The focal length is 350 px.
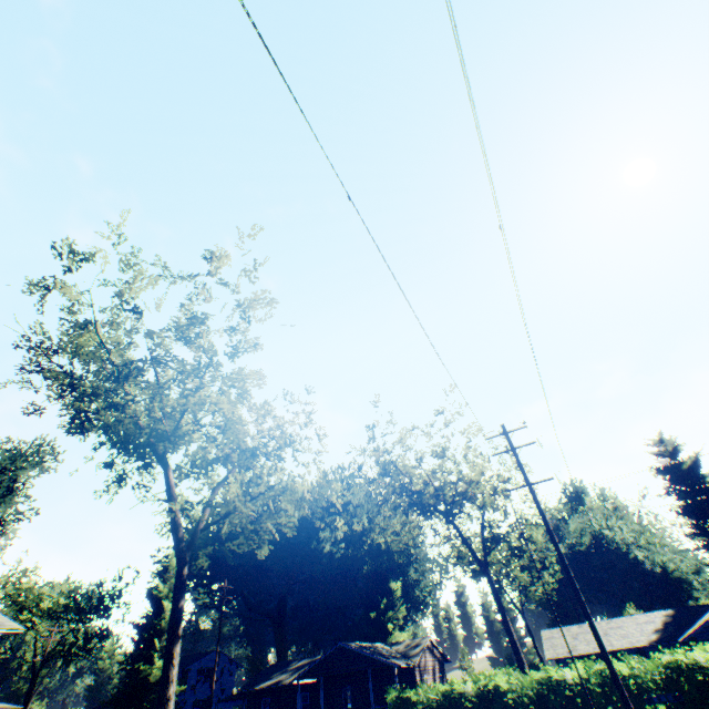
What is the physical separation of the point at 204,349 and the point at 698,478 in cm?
5919

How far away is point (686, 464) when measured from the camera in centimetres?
4516

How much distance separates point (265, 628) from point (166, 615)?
37277 millimetres

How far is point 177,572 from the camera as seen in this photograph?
1519 centimetres

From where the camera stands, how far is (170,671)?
511 inches

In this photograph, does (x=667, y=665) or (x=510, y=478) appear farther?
(x=510, y=478)

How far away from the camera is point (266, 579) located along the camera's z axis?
55.0 meters

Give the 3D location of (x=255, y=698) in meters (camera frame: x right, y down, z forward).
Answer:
(-10.98, 38.08, 39.25)

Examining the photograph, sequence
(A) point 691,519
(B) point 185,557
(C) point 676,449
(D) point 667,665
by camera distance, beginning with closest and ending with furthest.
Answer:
1. (B) point 185,557
2. (D) point 667,665
3. (A) point 691,519
4. (C) point 676,449

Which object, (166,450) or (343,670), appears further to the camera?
(343,670)

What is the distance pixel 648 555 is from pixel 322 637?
177 ft

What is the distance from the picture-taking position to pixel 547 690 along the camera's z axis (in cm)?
2156

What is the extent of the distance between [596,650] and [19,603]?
219ft

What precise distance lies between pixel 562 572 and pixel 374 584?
110 feet

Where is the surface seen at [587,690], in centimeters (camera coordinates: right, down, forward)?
(1368, 1972, 2080)

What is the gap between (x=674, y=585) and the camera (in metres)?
53.6

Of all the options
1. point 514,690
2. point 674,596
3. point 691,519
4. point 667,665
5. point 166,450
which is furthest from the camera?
point 674,596

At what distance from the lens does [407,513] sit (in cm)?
3862

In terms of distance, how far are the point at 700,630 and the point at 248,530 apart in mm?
34413

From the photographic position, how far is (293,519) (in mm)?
20062

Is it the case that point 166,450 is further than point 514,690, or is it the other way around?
point 514,690

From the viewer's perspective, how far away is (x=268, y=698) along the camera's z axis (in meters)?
38.7

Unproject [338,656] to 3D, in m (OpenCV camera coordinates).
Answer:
(-1.52, 28.61, 33.59)
